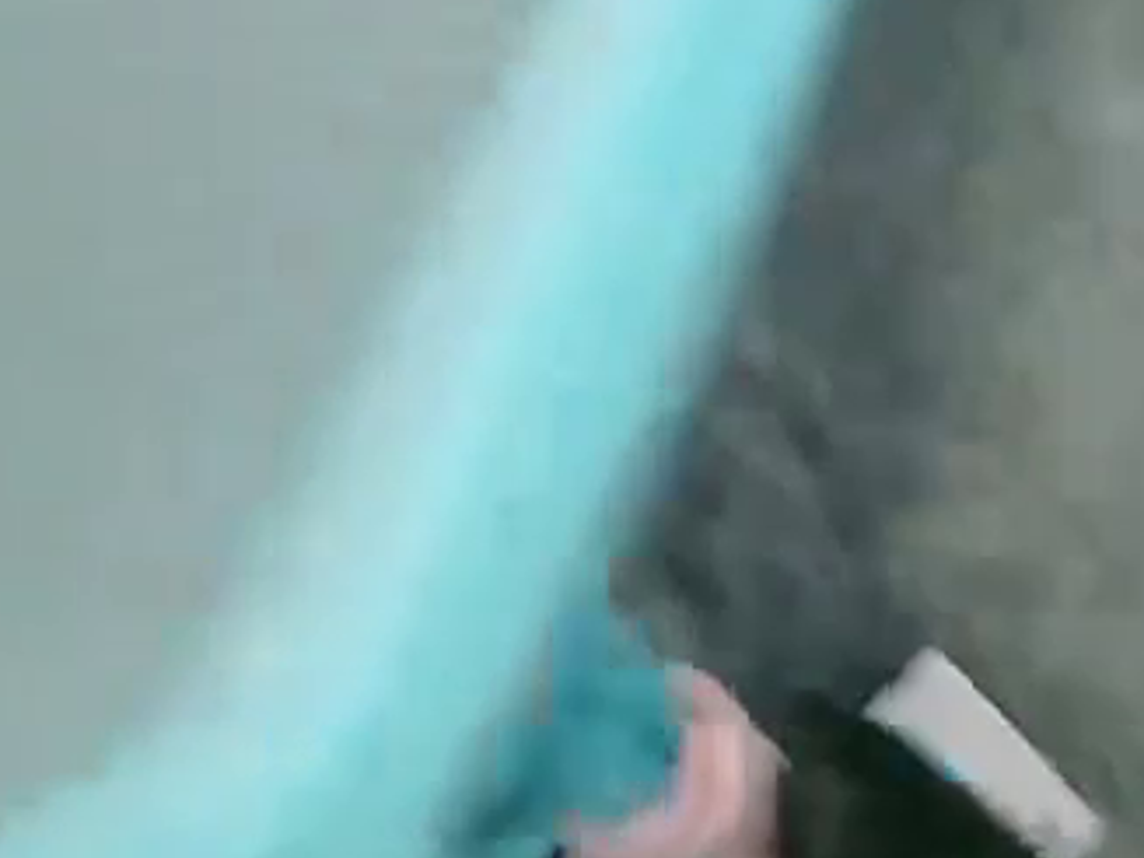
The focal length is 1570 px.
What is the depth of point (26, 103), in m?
0.138
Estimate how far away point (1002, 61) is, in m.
0.152
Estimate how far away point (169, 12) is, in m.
0.139
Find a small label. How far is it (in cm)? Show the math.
Pixel: (949, 702)
Endpoints: (898, 680), (1099, 844)
Size in the image = sqrt((1099 - 898)^2 + (844 - 680)^2) = 259 px
True size: about 2.7 cm
Depth = focal length * true size / size in the image = 1570 * 2.7 / 259 = 16.4 cm
